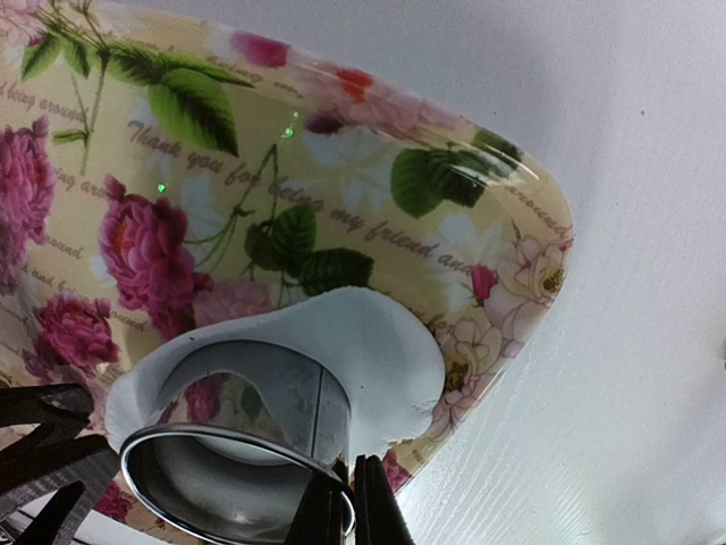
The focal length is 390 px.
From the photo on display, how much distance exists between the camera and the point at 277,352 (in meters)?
0.095

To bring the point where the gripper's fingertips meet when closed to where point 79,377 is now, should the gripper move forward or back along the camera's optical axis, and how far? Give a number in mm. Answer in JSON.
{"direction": "forward", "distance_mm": 18}

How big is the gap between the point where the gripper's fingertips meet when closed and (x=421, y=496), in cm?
6.4

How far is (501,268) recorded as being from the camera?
0.086 metres

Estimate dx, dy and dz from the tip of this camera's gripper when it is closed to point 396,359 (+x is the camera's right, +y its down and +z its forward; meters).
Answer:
(0.008, -0.030, 0.001)

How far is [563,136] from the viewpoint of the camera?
3.00 inches

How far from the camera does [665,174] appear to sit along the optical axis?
77 millimetres

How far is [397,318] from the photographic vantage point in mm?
94

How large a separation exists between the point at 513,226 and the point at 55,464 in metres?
0.135

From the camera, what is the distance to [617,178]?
0.260 feet

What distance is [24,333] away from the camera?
0.344 ft

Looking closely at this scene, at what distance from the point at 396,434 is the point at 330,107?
84 millimetres

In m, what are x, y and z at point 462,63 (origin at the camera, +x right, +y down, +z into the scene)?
(0.022, -0.043, 0.071)

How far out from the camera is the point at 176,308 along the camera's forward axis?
0.097m

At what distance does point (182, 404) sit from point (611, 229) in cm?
11.3

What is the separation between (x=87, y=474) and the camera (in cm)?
8.7

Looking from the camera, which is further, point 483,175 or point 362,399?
point 362,399

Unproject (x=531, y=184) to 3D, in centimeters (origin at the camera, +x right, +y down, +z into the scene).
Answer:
(3.3, -1.7, 6.7)

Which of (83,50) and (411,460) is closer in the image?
(83,50)

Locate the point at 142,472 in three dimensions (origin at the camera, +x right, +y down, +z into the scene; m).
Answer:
(-0.056, 0.052, 0.083)

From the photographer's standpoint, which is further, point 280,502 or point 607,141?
point 280,502

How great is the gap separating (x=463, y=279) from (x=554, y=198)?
0.032 metres

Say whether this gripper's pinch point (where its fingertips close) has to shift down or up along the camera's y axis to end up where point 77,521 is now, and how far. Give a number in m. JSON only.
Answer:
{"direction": "down", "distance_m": 0.028}

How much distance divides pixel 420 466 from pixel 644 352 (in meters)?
0.082

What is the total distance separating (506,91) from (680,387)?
0.428 feet
